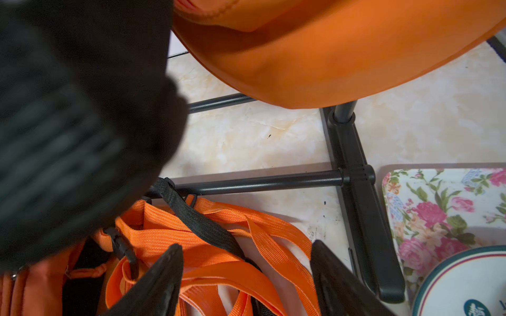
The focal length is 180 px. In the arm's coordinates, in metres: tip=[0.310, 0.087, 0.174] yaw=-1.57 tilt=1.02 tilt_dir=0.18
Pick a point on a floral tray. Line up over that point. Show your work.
Floral tray: at (445, 205)
Going straight down, the gripper lands at: (283, 259)
Offset right in the picture ≈ 0.190 m
Offset up in the picture ≈ 0.052 m
Picture right, in the arm's axes = (cos(yaw), sin(yaw)) = (cos(-1.57), sin(-1.57)) = (0.001, -1.000)
Picture up, in the arm's axes = (-sin(yaw), cos(yaw)) = (1.000, 0.001)
Move = offset right * picture right + offset up * picture up = 0.190 * (0.001, -1.000) + 0.052 * (1.000, 0.001) = (0.052, -0.190) m
Target = tip + move = (0.310, 0.087) + (0.052, -0.190) = (0.362, -0.103) m
Length of the move = sqrt(0.052^2 + (-0.190)^2) = 0.197 m
Lined up before the move (within 0.02 m)? 0.197 >= 0.02, so no
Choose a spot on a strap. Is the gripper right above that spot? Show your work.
Strap: at (209, 232)
Going straight down, the gripper lands at: (283, 259)
Offset right in the picture ≈ -0.091 m
Offset up in the picture ≈ 0.029 m
Picture right, in the arm's axes = (cos(yaw), sin(yaw)) = (cos(-1.57), sin(-1.57)) = (0.001, -1.000)
Picture up, in the arm's axes = (-sin(yaw), cos(yaw)) = (1.000, 0.001)
Move = offset right * picture right + offset up * picture up = -0.091 * (0.001, -1.000) + 0.029 * (1.000, 0.001) = (0.029, 0.091) m
Target = tip + move = (0.310, 0.087) + (0.029, 0.091) = (0.339, 0.178) m
Length of the move = sqrt(0.029^2 + 0.091^2) = 0.096 m
Lined up (within 0.02 m)? 0.096 >= 0.02, so no
